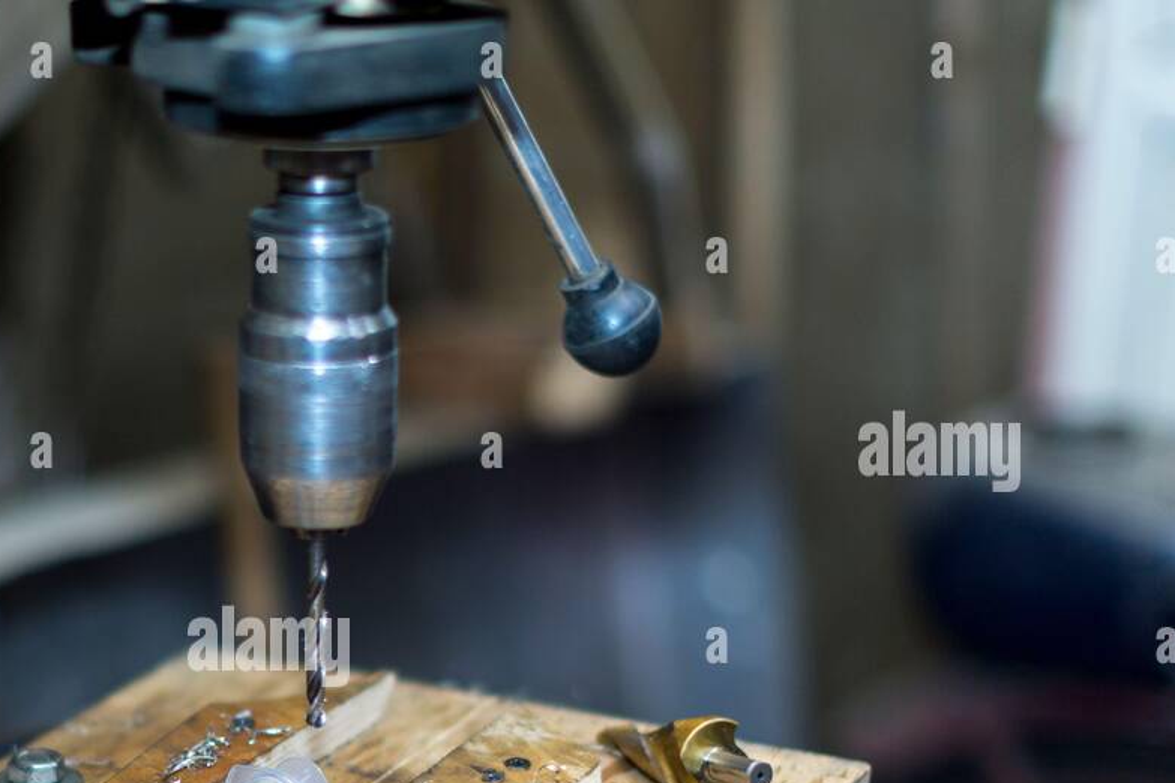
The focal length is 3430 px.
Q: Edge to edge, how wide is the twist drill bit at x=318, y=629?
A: Somewhere near 7 mm.
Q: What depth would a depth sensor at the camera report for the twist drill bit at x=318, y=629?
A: Close to 1157 mm.
